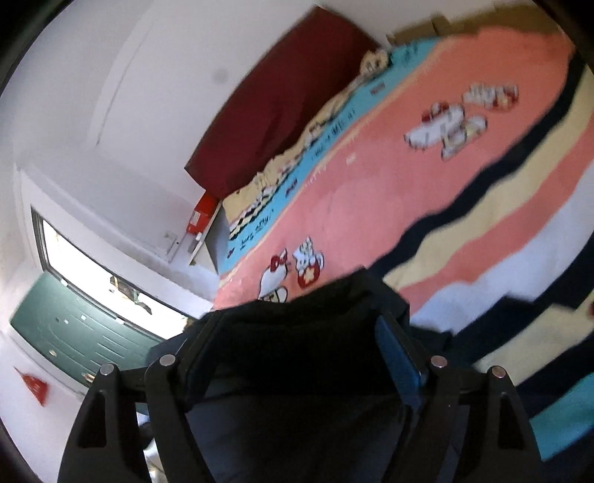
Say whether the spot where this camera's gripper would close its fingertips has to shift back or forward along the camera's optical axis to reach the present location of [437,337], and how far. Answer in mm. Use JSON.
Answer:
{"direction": "forward", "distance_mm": 54}

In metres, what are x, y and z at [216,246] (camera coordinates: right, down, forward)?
(-0.587, -0.040, 1.481)

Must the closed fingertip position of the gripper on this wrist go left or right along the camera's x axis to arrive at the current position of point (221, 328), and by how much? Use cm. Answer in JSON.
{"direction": "left", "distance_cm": 3.7}

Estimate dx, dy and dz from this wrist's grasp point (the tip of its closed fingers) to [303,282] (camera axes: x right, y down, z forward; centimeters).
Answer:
(0.0, 2.5, 33.6)

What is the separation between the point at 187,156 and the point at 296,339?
1.716m

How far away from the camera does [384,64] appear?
28.14 inches

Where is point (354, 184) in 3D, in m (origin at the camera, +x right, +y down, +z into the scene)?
(0.119, -0.155, 0.496)

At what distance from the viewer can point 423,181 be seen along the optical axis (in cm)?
31.9

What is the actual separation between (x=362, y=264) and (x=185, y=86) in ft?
5.267

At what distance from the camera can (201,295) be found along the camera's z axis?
1317 millimetres

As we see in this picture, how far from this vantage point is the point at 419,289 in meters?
0.237

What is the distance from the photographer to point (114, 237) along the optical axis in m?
1.040

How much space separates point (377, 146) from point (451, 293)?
0.429 metres

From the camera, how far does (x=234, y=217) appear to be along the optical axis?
1.402 m

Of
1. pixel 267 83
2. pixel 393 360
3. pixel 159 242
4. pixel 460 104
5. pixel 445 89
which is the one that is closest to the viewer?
pixel 393 360

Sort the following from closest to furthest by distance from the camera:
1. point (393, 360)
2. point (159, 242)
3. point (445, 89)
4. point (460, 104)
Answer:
point (393, 360) → point (460, 104) → point (445, 89) → point (159, 242)

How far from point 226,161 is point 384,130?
43.86 inches

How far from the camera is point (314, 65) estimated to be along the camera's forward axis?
3.191 ft

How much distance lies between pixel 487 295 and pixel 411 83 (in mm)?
686

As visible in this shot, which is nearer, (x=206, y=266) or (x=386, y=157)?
(x=386, y=157)

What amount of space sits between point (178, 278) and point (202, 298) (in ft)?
0.650

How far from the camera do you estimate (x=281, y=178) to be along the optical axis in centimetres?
107.0

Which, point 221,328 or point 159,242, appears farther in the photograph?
point 159,242

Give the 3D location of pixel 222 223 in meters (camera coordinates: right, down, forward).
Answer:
(-0.562, -0.203, 1.535)

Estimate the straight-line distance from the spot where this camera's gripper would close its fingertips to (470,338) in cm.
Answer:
16.0

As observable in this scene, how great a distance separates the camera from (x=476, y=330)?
15.5cm

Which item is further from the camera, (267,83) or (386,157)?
(267,83)
